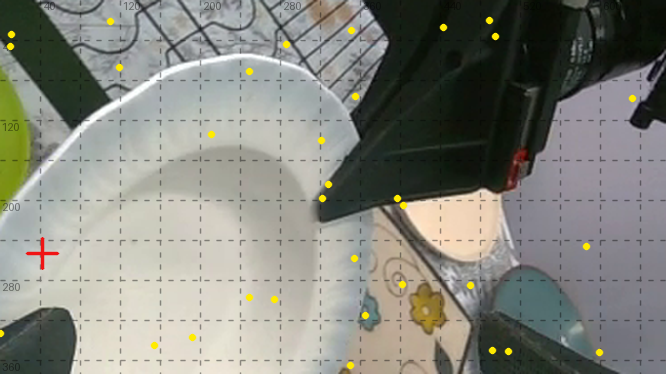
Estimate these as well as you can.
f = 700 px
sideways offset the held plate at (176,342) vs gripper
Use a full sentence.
Measured sideways from the fingers, the position of the held plate at (176,342) is 39 millimeters left.
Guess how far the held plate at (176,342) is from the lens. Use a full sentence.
Measured from the camera, the held plate at (176,342) is 280 millimeters away.
